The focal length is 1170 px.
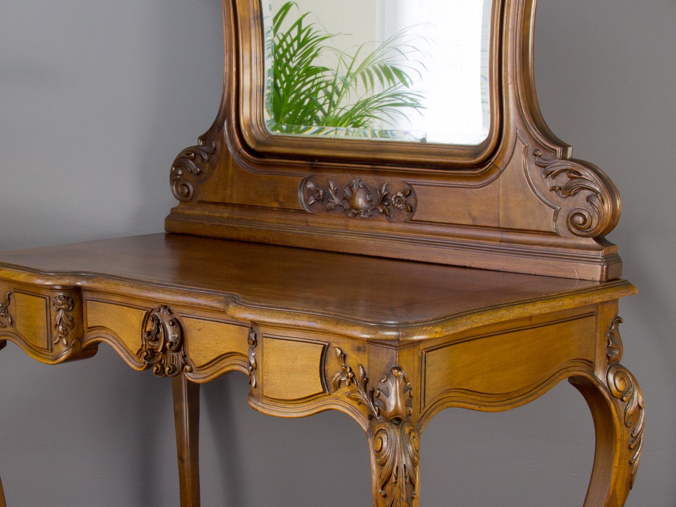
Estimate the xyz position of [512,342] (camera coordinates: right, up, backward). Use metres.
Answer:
(0.29, -0.15, -2.02)

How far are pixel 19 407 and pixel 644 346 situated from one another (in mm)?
1686

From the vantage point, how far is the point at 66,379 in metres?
3.15

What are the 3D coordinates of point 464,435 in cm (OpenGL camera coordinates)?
(33, -49, -315)

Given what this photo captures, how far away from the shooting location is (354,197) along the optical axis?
2532 mm

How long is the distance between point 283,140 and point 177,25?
0.59m

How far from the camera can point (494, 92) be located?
2359 mm

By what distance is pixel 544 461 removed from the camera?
3.17 metres

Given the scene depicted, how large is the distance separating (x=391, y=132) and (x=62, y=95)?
1028 mm

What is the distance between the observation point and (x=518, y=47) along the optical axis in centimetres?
234

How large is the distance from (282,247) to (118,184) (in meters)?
0.69

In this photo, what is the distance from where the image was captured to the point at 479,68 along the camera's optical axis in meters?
2.41

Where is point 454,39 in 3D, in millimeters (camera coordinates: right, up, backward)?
(234, 439, -2443)

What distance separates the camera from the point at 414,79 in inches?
98.3

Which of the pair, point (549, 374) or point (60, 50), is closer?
point (549, 374)

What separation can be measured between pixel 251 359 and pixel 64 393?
4.32 ft

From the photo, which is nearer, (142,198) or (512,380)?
(512,380)

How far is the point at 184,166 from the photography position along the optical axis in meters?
2.85

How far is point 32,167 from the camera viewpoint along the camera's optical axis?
10.1 ft

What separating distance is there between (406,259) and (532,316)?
447 millimetres
